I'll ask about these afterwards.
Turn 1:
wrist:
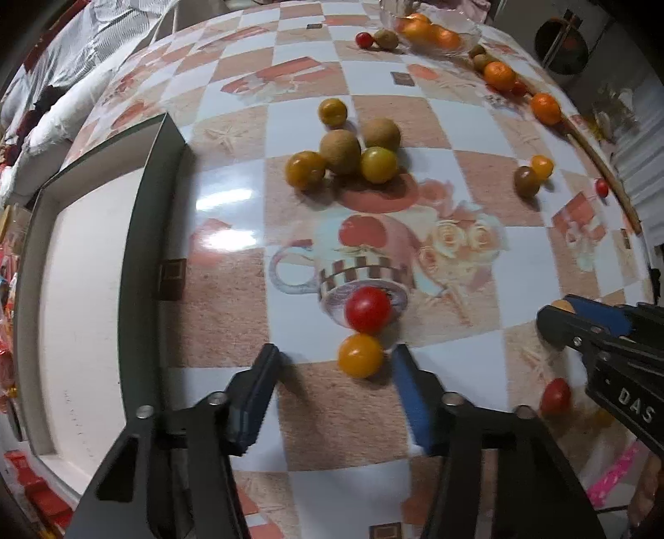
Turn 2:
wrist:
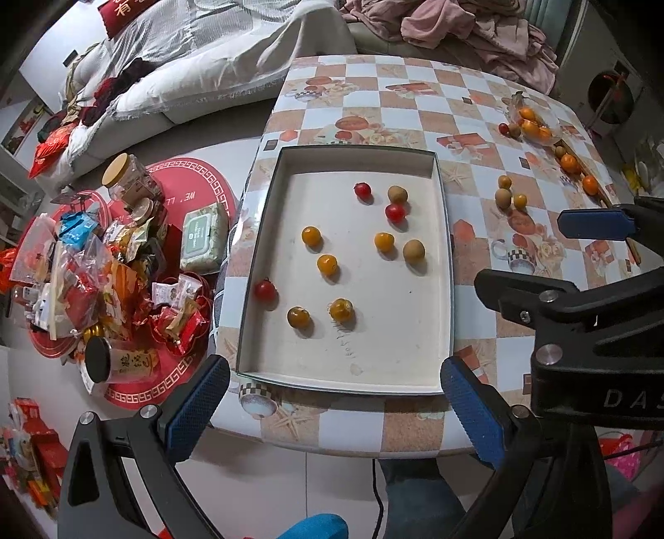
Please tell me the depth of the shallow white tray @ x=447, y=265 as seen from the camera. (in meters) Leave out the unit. 0.250
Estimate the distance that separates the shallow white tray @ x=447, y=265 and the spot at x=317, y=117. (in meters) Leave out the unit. 0.323
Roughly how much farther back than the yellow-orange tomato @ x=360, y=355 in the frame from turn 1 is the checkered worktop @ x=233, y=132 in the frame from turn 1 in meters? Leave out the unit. 0.047
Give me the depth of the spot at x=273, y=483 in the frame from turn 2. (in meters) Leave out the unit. 0.681
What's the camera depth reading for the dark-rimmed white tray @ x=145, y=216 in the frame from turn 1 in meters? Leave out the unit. 0.115
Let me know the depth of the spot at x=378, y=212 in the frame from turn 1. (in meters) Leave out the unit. 0.141
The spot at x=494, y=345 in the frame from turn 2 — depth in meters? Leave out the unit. 0.248
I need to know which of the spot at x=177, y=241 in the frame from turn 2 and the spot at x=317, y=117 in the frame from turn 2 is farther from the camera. spot at x=177, y=241 in the frame from turn 2
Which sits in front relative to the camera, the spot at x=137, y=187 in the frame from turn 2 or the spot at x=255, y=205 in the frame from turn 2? spot at x=255, y=205 in the frame from turn 2
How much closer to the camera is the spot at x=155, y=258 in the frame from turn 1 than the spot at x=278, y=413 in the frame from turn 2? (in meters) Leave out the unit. 0.118
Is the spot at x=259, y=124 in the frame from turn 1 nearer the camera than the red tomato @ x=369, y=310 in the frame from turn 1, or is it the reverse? red tomato @ x=369, y=310 in the frame from turn 1
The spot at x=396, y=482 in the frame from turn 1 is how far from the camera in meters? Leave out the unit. 0.107
